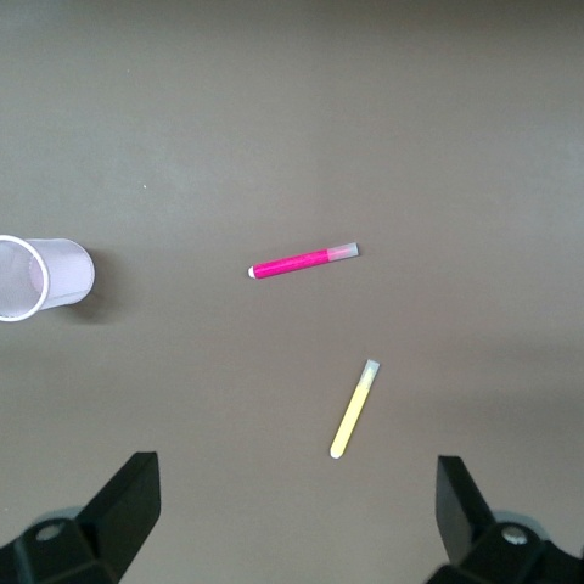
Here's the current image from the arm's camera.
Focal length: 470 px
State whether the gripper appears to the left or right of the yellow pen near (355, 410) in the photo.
Left
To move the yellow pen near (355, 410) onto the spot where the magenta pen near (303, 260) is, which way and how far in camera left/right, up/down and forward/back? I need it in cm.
6.4 cm to the left, 18.6 cm up and 2.3 cm back
